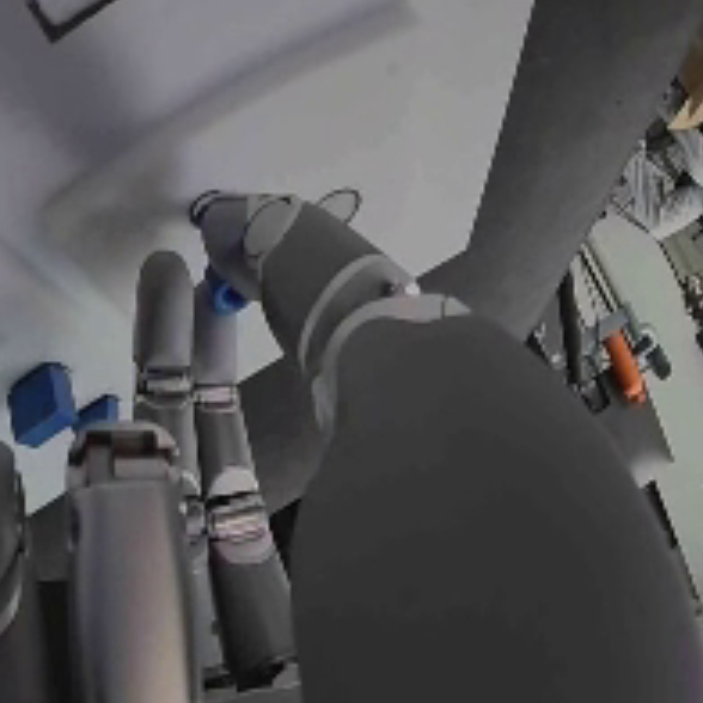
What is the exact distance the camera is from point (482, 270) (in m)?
0.34

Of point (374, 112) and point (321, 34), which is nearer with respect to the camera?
point (321, 34)

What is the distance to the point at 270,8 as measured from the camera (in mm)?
105

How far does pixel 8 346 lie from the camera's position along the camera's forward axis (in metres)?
0.13

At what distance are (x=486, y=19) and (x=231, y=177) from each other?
9.1 cm

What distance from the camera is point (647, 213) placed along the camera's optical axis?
236.5 cm

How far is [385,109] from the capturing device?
14.7cm

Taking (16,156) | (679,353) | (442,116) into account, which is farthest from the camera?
(679,353)

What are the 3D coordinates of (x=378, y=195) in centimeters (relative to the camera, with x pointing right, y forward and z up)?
(1.1, 18.3, 4.8)

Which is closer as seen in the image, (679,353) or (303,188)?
(303,188)

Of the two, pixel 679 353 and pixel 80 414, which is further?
pixel 679 353

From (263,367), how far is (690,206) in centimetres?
275.9

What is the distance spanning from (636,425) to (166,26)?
171.3 centimetres

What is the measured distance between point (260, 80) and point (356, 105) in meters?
0.03

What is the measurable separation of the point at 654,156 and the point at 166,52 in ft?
9.65

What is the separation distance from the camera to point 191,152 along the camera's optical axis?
0.390 ft

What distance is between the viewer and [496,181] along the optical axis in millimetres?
244

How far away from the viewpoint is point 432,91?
0.507 ft

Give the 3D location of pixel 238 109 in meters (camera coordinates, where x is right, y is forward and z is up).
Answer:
(-0.028, 0.116, 0.050)

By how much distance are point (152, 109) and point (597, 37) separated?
0.611 ft

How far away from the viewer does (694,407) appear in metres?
2.81

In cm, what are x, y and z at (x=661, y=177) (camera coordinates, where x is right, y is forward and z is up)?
(171.9, 232.0, 79.3)

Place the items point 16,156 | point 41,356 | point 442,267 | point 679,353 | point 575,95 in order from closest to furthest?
point 16,156 < point 41,356 < point 575,95 < point 442,267 < point 679,353
